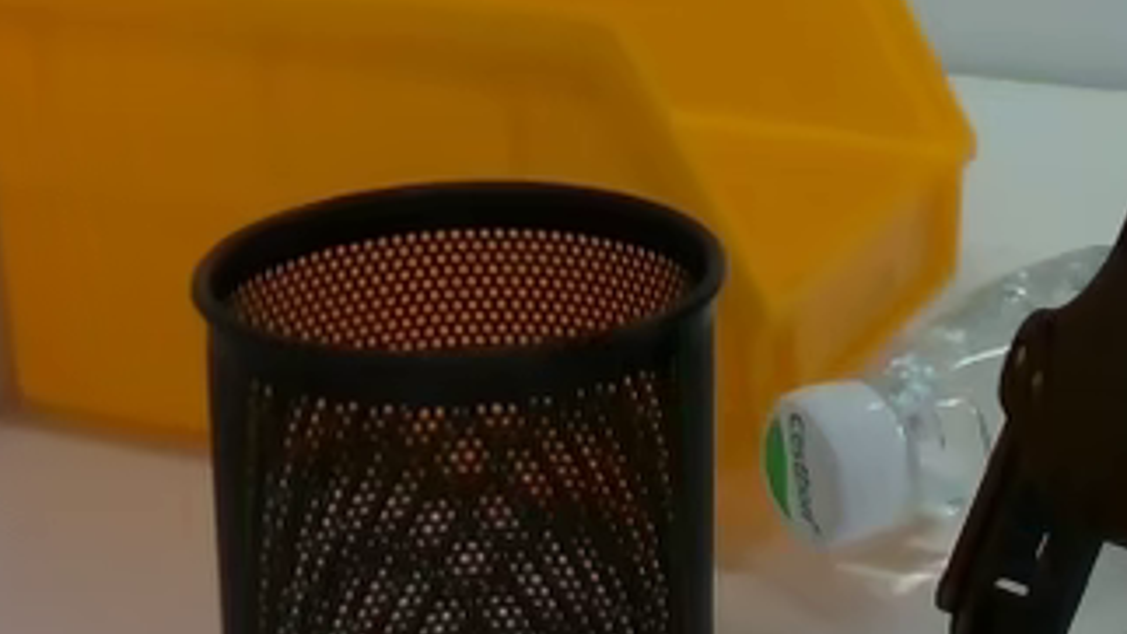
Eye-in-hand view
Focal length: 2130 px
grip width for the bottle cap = 3.0 centimeters
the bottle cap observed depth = 41.9 centimeters
